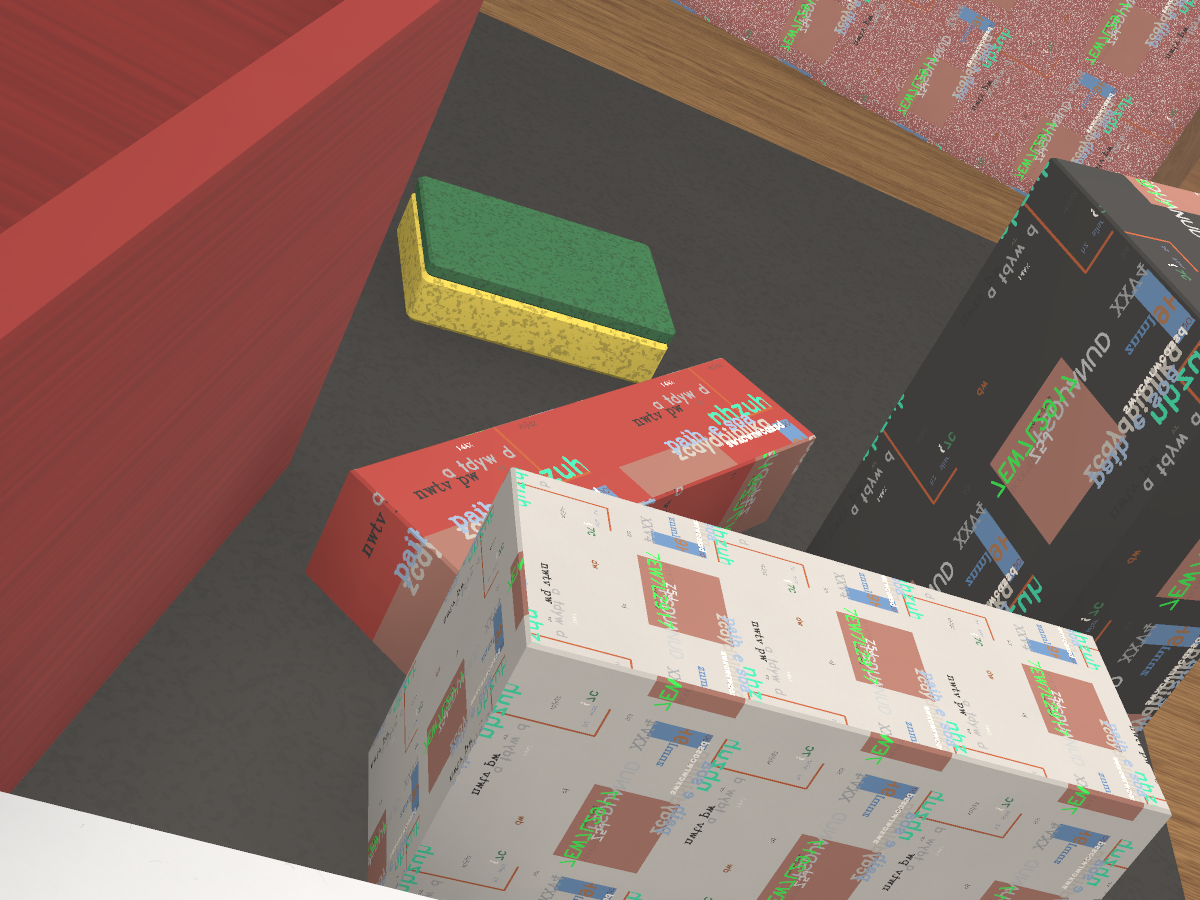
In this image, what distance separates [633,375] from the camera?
68.0 cm

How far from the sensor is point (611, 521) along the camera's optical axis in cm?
42.9

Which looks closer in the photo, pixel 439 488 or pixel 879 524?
pixel 439 488

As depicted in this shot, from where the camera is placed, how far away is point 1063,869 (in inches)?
17.26

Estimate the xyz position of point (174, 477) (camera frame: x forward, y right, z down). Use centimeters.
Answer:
(41.9, -9.4, 0.6)

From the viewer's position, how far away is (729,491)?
0.598 meters

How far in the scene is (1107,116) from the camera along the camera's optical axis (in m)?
3.075

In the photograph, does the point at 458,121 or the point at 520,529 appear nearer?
the point at 520,529

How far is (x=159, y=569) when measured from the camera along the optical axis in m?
0.456

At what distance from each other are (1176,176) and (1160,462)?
267.3 centimetres

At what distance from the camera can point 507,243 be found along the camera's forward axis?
672mm

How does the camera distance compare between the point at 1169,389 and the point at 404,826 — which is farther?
the point at 1169,389

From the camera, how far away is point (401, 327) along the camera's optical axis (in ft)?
2.126

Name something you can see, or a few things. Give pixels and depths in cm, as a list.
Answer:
- box [740, 727]: 40.1 cm

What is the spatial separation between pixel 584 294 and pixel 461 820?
0.951ft

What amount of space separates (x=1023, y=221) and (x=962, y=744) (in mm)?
175

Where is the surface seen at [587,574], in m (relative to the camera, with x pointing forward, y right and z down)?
(0.409, -0.003, 0.027)

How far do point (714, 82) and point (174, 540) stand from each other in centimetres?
261.5
